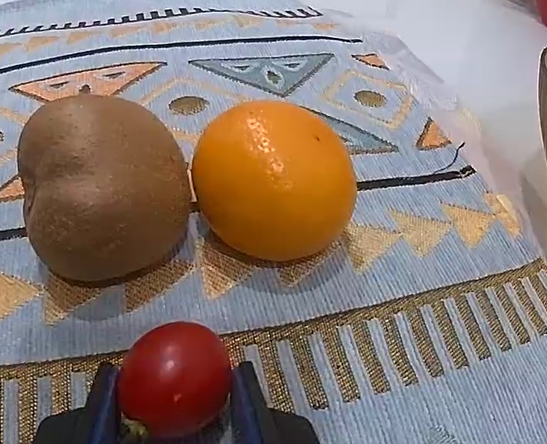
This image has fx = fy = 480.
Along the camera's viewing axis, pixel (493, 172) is 22.9 centimeters out.
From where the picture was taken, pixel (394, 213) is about 19.4 centimeters away.
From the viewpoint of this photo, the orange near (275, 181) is 14.5 centimeters away.
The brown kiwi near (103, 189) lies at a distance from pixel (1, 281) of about 5.8 centimeters.
